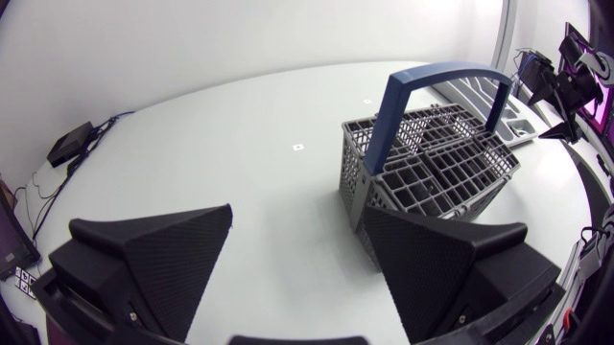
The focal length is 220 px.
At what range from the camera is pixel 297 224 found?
0.931 ft

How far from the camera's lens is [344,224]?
0.279m

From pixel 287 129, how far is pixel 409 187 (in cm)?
30.0

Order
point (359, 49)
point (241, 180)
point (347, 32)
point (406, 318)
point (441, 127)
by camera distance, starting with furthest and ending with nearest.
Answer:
1. point (359, 49)
2. point (347, 32)
3. point (241, 180)
4. point (441, 127)
5. point (406, 318)

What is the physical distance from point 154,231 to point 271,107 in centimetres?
47.1

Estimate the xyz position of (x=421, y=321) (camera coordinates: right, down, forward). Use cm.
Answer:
(4.5, 6.0, 5.2)

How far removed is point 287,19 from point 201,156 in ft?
1.550

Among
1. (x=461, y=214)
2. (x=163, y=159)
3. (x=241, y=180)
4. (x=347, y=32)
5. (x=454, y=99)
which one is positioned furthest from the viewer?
(x=347, y=32)

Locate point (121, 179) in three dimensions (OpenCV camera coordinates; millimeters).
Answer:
(-387, 51, 360)

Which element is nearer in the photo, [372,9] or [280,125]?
[280,125]

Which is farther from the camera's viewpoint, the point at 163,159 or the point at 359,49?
the point at 359,49

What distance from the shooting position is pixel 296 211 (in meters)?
0.300

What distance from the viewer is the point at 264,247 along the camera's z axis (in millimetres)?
261

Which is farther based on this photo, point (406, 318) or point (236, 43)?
point (236, 43)

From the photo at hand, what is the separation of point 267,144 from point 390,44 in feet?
2.128

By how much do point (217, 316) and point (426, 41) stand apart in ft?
3.520

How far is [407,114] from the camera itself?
248 mm

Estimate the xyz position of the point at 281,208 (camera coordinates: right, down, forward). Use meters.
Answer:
(-0.024, 0.074, 0.304)

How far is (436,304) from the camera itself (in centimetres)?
4.8

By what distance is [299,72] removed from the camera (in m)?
0.653

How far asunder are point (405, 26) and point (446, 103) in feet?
1.248

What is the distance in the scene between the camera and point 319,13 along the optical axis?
57.3cm

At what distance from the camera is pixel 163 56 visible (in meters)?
0.518
